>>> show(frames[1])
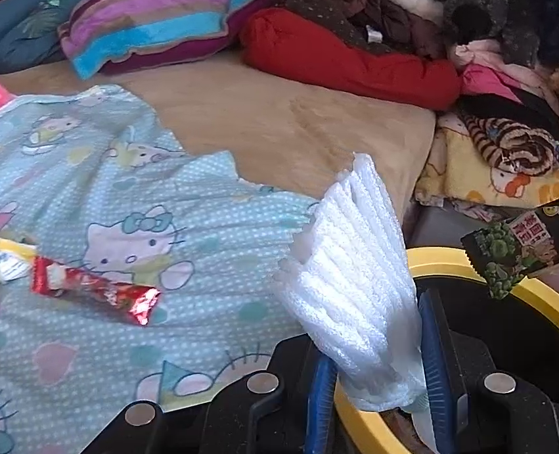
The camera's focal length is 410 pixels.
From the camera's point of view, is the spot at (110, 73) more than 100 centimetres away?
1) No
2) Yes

1

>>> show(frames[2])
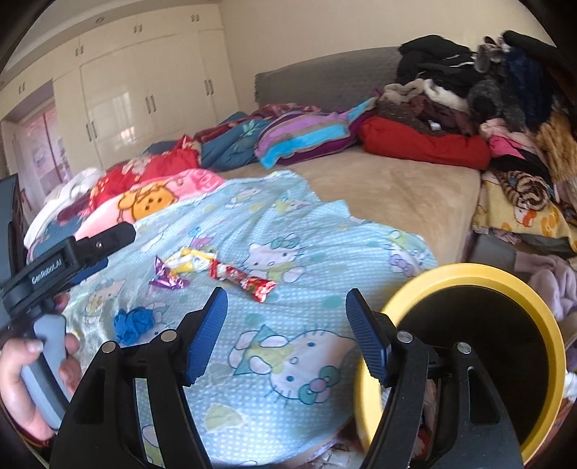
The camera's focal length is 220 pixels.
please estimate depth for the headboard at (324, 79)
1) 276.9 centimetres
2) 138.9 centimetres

2

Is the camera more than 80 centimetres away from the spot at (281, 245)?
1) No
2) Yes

1

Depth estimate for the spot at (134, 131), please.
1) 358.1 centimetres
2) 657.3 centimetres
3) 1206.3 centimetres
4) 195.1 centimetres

4

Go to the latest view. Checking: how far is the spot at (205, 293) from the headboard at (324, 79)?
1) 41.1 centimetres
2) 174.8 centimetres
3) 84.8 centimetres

2

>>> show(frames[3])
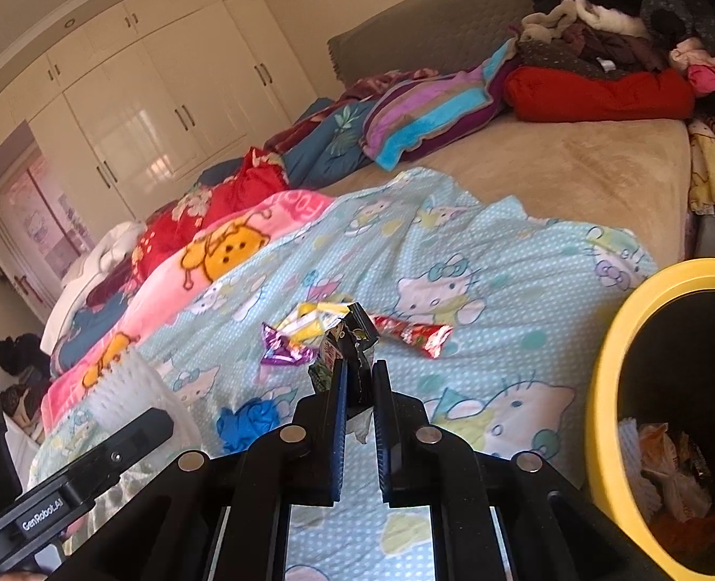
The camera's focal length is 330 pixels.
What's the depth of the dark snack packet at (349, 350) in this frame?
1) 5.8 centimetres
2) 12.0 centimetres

2

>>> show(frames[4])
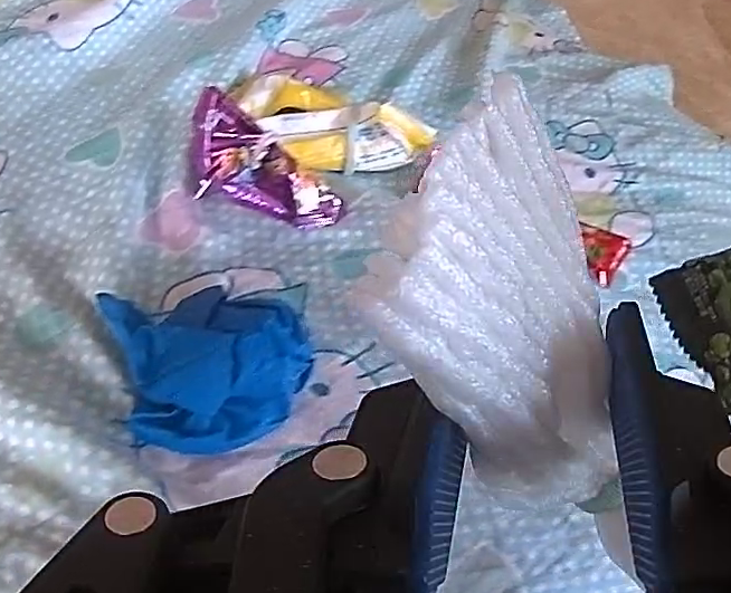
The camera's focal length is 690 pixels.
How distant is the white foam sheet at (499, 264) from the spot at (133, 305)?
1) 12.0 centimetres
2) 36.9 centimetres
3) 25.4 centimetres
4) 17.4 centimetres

4

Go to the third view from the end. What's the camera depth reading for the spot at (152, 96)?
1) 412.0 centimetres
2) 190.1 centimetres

2

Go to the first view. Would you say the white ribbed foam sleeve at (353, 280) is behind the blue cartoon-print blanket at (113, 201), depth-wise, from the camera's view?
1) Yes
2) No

2

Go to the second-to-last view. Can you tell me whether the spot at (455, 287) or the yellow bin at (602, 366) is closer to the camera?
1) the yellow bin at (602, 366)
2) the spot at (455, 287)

1

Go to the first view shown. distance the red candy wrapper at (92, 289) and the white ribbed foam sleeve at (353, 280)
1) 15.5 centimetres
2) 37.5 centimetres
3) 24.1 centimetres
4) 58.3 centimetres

3

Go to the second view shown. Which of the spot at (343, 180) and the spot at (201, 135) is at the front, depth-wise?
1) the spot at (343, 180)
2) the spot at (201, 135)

1

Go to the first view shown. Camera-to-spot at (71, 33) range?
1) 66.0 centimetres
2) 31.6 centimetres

1

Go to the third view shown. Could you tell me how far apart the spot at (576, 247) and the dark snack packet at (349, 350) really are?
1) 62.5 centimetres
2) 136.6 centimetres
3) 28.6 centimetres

3

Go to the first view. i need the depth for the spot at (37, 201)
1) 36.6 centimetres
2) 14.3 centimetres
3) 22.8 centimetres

1

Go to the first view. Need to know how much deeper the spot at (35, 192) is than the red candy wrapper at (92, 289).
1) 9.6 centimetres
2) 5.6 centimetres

1

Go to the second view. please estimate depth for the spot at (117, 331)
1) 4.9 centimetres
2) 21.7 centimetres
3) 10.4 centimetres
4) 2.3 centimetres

2

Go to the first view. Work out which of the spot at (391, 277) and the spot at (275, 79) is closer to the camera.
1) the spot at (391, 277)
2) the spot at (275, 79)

1

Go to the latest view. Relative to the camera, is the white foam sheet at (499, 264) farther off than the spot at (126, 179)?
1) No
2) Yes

1

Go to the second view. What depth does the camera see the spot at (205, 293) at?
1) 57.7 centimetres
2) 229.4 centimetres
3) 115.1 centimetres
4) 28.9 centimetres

4

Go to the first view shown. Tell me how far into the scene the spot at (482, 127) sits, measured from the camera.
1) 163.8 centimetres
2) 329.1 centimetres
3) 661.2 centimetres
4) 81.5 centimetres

4

